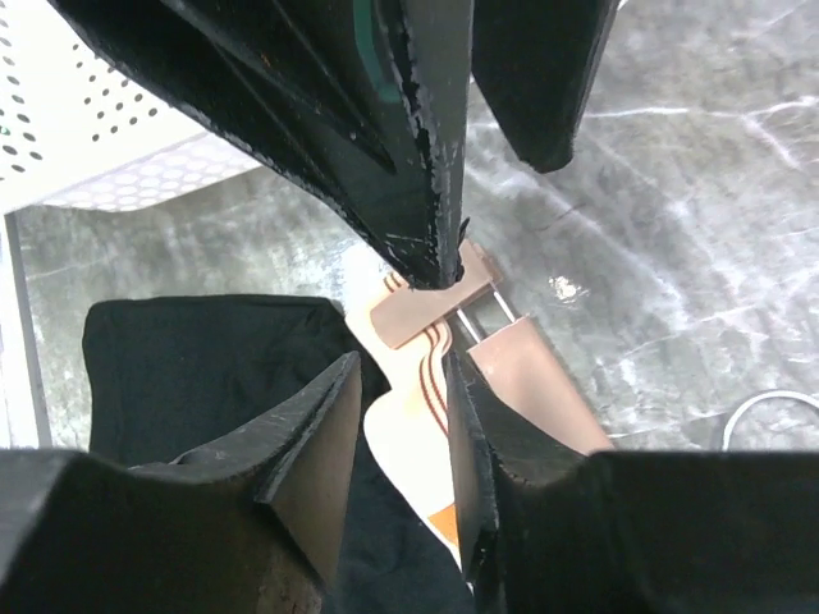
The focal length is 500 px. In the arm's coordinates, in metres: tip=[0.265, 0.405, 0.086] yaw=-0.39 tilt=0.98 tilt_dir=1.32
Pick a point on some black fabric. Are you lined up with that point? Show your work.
Black fabric: at (183, 370)
Going straight down, the gripper lands at: (431, 363)
Offset right in the image ≈ -0.125 m
Offset up in the image ≈ -0.005 m
Image right, in the arm's axes = (cos(yaw), sin(yaw)) = (cos(-0.39), sin(-0.39)) = (0.925, -0.380)
Image up, in the arm's axes = (-sin(yaw), cos(yaw)) = (0.380, 0.925)
Move = offset right · image right + offset up · image up = -0.125 · (0.925, -0.380) + (-0.005) · (0.380, 0.925) = (-0.118, 0.043) m
Target = tip + move = (0.265, 0.405) + (-0.118, 0.043) = (0.147, 0.448) m
Distance to move = √((-0.118)² + 0.043²) = 0.126 m
Lined up (within 0.02 m)? 0.126 ≥ 0.02, so no
